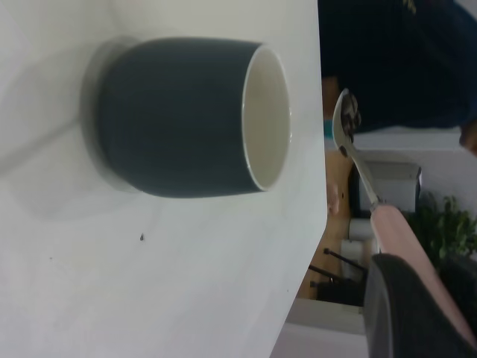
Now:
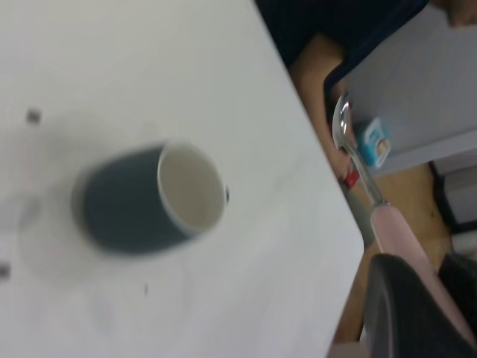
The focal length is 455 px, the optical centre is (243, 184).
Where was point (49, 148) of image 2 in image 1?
out of view
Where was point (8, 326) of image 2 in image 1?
out of view
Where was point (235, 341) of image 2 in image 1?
[209, 300]
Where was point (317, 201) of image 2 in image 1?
[303, 161]
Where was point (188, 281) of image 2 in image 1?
[183, 221]
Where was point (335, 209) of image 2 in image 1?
[312, 175]
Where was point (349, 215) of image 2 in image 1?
[320, 183]
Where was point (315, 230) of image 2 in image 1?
[295, 191]
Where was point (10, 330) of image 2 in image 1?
out of view
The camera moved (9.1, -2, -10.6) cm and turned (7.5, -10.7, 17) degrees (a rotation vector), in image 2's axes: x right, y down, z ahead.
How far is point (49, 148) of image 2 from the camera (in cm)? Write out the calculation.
In image 1: out of view, so can't triangulate
Estimated depth ~ 37.3 cm
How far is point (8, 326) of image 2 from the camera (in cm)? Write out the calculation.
In image 1: out of view, so can't triangulate
Estimated depth ~ 30.6 cm
